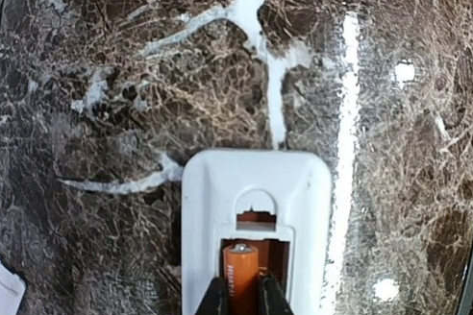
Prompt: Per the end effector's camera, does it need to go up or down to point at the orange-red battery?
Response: up

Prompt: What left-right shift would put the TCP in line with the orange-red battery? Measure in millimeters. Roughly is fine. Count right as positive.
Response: -1

